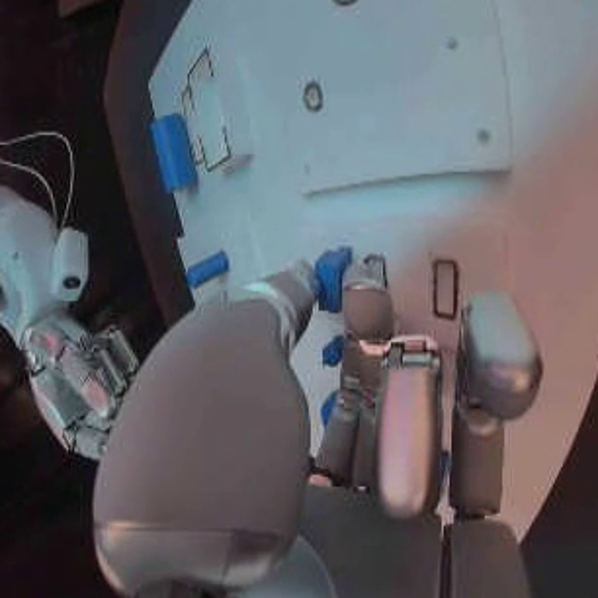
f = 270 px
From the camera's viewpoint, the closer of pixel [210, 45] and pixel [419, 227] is pixel [419, 227].
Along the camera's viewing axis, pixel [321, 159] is 5.3 in out.
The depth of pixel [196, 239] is 10.2 in.
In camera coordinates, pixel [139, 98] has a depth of 10.6 in.
